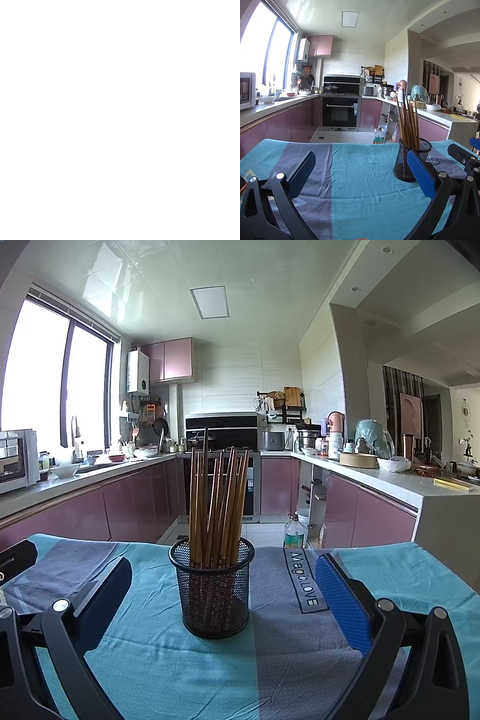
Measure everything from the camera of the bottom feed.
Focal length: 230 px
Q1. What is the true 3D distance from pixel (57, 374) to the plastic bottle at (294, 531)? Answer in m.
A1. Around 2.306 meters.

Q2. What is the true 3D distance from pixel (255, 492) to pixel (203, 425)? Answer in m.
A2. Around 1.037 meters.

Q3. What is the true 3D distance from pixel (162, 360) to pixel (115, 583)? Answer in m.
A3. Around 2.945 meters.

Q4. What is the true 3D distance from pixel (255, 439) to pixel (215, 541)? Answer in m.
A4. Around 2.538 meters.

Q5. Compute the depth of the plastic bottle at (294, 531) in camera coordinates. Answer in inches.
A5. Estimated at 68.5 inches.

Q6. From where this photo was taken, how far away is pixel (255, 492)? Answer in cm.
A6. Pixel (255, 492) sits about 241.2 centimeters away.

